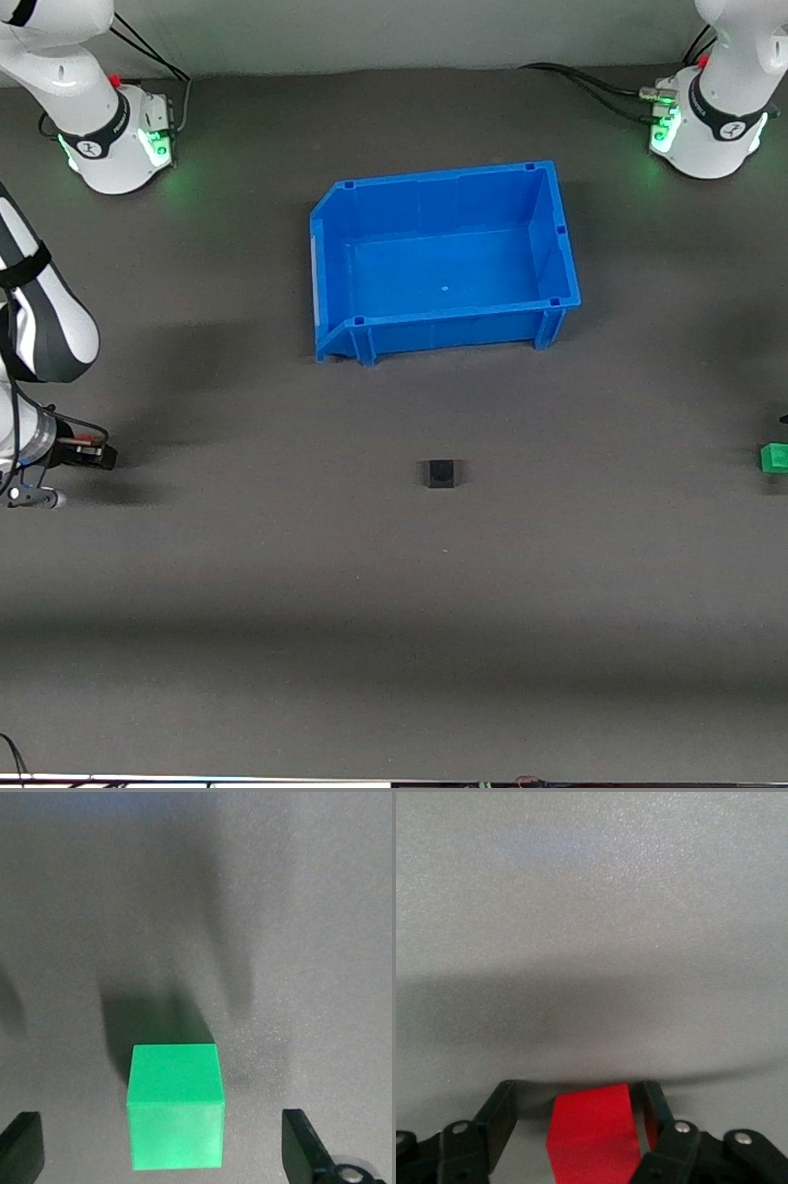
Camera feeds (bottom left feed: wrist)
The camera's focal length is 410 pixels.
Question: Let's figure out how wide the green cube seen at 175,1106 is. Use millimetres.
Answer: 34 millimetres

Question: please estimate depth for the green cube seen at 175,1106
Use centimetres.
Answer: 14.3 centimetres

